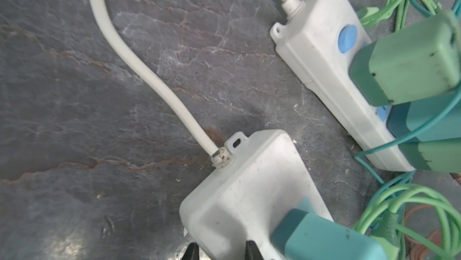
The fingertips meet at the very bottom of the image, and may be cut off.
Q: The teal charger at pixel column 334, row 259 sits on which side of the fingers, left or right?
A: Right
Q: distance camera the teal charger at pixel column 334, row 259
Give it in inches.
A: ~2.9 inches
